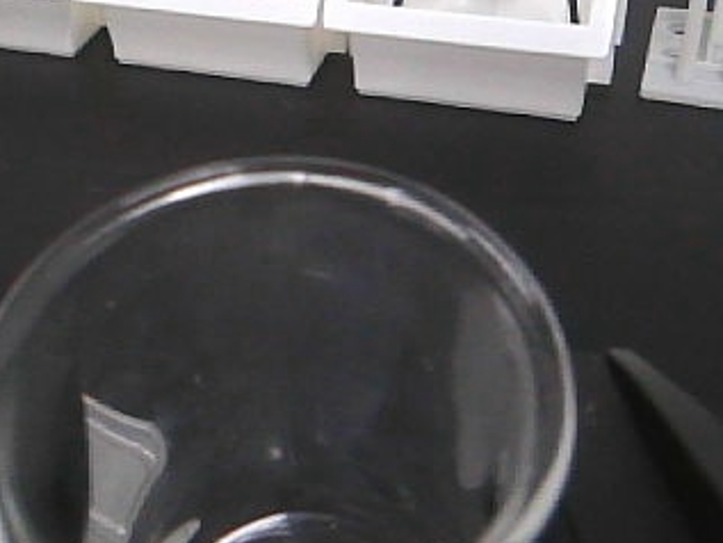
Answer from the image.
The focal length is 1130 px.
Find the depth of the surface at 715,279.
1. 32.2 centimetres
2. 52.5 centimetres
2.
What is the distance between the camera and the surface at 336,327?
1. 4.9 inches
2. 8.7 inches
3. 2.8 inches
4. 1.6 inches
1.
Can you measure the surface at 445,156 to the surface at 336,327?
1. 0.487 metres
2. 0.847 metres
1.
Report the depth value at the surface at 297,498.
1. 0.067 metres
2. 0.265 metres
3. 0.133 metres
3.
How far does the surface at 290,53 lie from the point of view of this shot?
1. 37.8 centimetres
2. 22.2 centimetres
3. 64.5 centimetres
3.
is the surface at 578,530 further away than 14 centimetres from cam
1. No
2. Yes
1.
